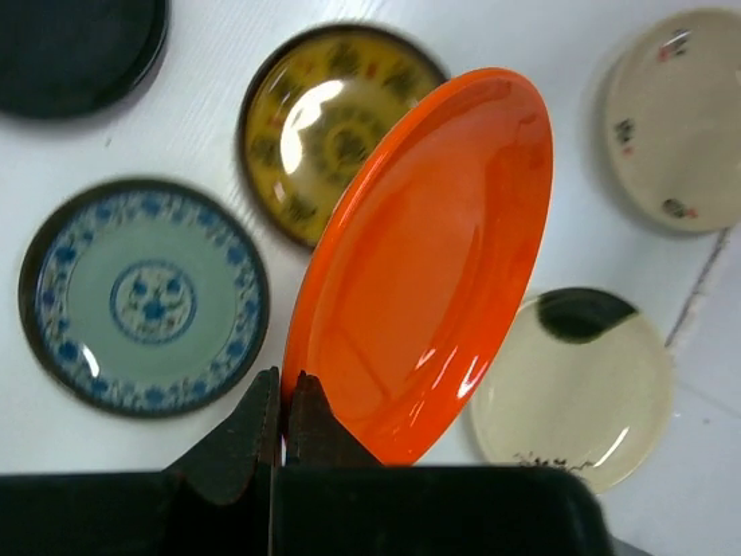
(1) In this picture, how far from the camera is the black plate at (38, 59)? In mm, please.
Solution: 311 mm
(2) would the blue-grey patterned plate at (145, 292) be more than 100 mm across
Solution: Yes
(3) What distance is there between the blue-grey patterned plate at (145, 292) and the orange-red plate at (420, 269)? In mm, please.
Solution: 207 mm
